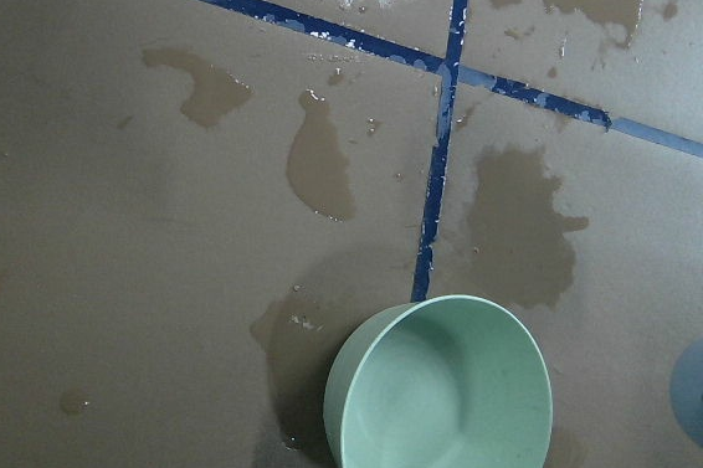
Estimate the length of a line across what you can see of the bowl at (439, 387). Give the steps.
True size ≈ 11.5 cm
Opposite edges: (328, 383), (549, 383)
Size in pixels = 549 - 328 = 221 px
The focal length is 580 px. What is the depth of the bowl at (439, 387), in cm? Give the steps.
Depth = focal length · true size / size in pixels = 580 · 11.5 / 221 = 30.2 cm
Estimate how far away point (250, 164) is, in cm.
28.4
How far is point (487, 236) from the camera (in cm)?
33.6
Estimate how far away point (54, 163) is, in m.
0.251
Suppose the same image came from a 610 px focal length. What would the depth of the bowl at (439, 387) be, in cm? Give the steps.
Depth = focal length · true size / size in pixels = 610 · 11.5 / 221 = 31.7 cm
